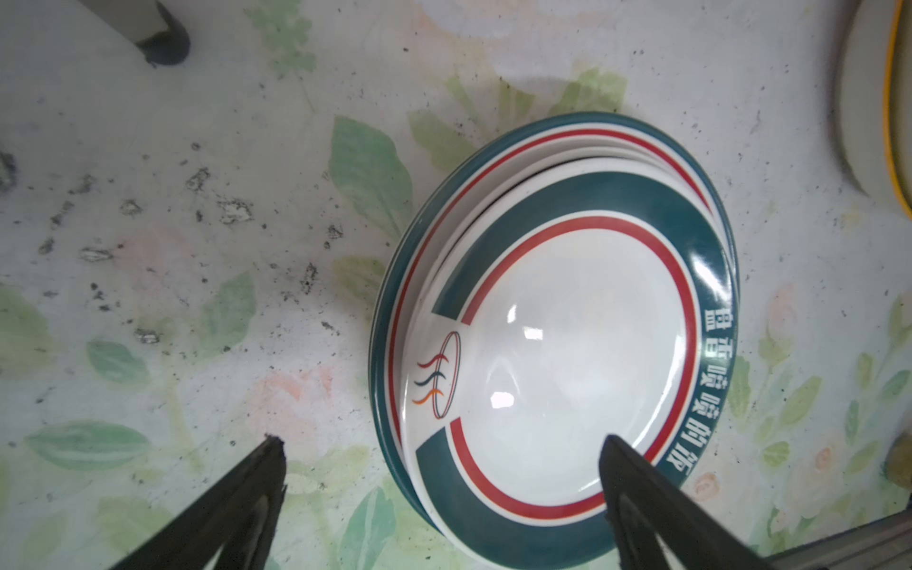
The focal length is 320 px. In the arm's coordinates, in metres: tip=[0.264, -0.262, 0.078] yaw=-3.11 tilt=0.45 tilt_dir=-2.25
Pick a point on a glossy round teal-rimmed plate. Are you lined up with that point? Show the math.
Glossy round teal-rimmed plate: at (520, 149)
Spot straight below the gripper: (418, 407)
Gap right in the picture: about 0.042 m
Gap up in the picture: about 0.091 m
Picture right, in the arm's axes = (cos(yaw), sin(yaw)) = (cos(-3.11), sin(-3.11)) = (-1.000, -0.032)
Picture up, in the arm's axes = (-sin(yaw), cos(yaw)) = (0.032, -1.000)
Move = gap right * picture right + gap up * picture up = 0.042 * (-1.000, -0.032) + 0.091 * (0.032, -1.000) = (-0.039, -0.092) m
New position = tip + move = (0.264, -0.262) + (-0.039, -0.092) = (0.225, -0.354) m
Length of the move = sqrt((-0.039)^2 + (-0.092)^2) = 0.100 m
Lined up (within 0.02 m)? 0.100 >= 0.02, so no
